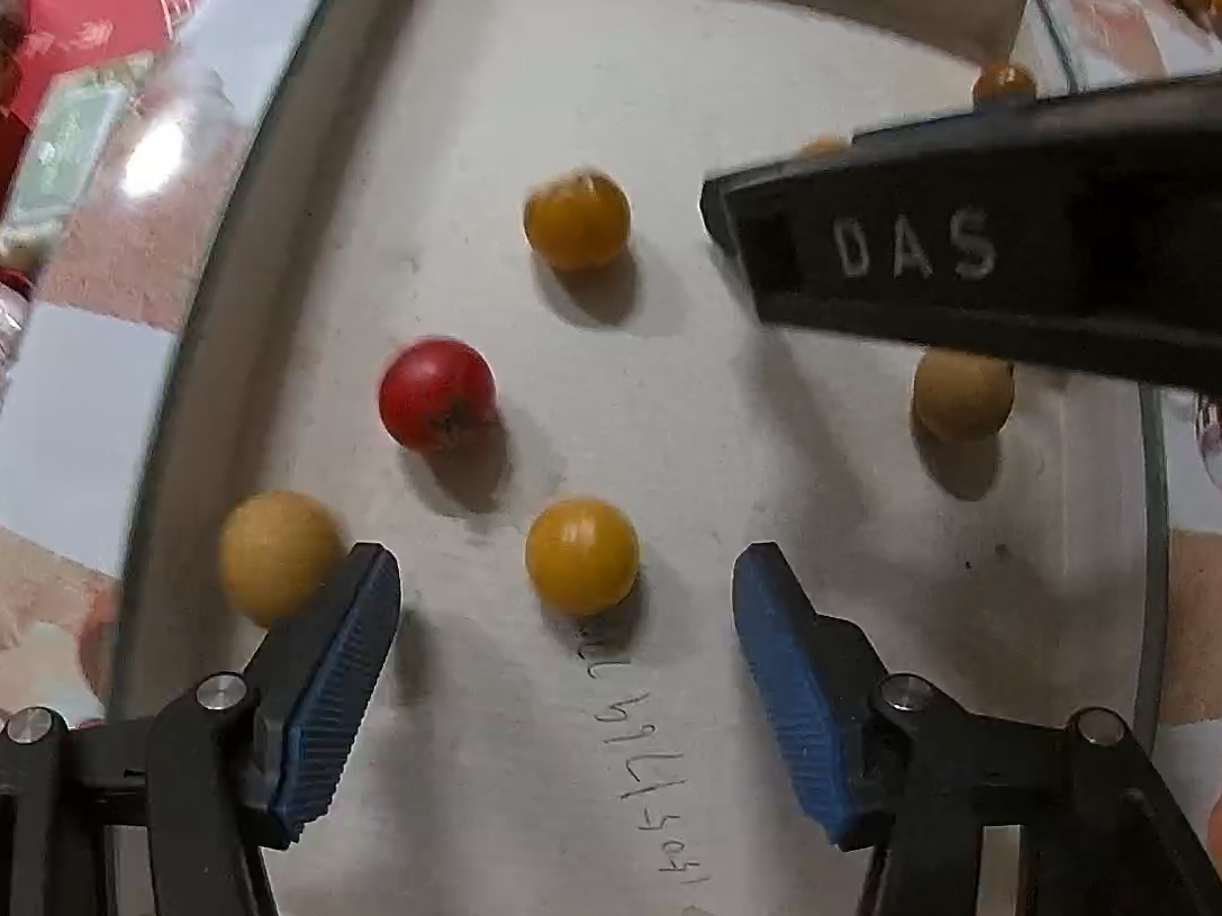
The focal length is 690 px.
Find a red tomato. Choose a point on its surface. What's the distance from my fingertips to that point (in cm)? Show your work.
Where the fingertips would meet: pixel (564, 557), depth: about 13.1 cm
Red tomato: pixel (436, 392), depth: about 12.3 cm
Forward = object depth - fingertip depth = 12.3 - 13.1 = -0.8 cm
Right of the fingertips: about -2.3 cm
Down from the fingertips: about -3.2 cm
Distance = sqrt(forward^2 + right^2 + down^2) = sqrt((-0.8)^2 + (-2.3)^2 + (-3.2)^2) = 4.0 cm
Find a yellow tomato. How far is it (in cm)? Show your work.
Location: (580, 554)
Edges: (581, 497), (581, 616)
Size in the image = 616 - 497 = 119 px
True size: about 2.2 cm
Depth = focal length * true size / size in the image = 690 * 2.2 / 119 = 12.8 cm
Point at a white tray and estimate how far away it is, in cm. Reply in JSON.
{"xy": [517, 21], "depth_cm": 18.1}
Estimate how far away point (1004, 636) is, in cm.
13.2
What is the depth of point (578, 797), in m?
0.120
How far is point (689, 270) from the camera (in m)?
0.156
